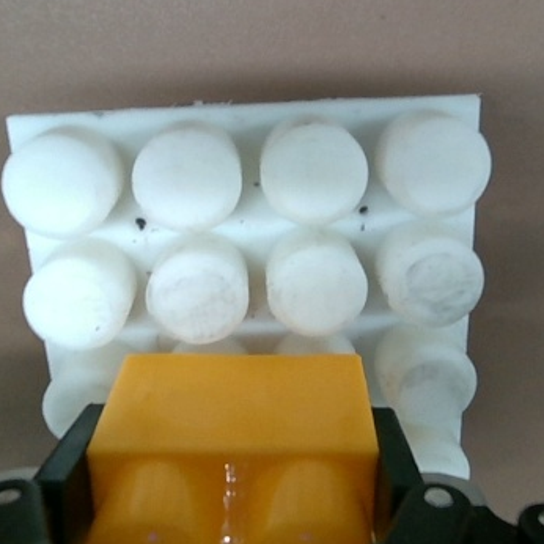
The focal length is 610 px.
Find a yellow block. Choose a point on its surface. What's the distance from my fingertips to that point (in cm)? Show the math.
Where the fingertips would meet: pixel (240, 433), depth: about 16.4 cm
Yellow block: pixel (239, 459), depth: about 12.2 cm
Forward = object depth - fingertip depth = 12.2 - 16.4 = -4.2 cm
Right of the fingertips: about 0.3 cm
Down from the fingertips: about -1.1 cm
Total distance = sqrt(forward^2 + right^2 + down^2) = sqrt((-4.2)^2 + 0.3^2 + (-1.1)^2) = 4.4 cm
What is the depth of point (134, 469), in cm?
12.1
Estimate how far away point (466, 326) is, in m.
0.177
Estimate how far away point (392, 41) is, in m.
0.164
